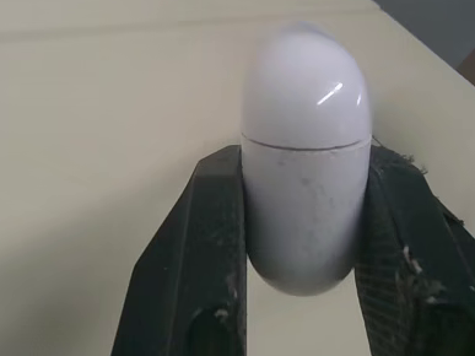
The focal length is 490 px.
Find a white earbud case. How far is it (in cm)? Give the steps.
Position in the image: (306, 120)
Edge pixels: (242, 161), (368, 161)
Size in the image = 368 - 242 = 126 px
True size ≈ 2.0 cm
Distance = focal length × true size / size in the image = 490 × 2.0 / 126 = 7.8 cm
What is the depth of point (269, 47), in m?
0.075
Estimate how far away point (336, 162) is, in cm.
7.2
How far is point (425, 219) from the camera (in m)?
0.066
